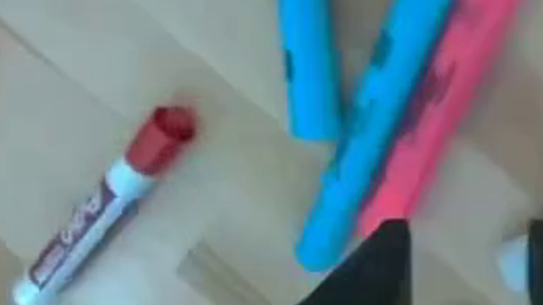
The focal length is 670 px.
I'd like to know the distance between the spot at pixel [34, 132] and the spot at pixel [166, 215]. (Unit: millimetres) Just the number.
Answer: 66
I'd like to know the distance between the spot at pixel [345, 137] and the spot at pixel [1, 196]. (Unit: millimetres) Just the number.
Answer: 169
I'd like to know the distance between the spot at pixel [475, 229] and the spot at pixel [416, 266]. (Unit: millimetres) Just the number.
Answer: 29
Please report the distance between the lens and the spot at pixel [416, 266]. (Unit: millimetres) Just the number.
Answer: 259
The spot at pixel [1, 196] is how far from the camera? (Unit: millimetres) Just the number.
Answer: 323
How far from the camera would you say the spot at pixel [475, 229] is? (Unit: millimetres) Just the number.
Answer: 244
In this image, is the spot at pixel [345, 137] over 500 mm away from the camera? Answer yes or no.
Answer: no
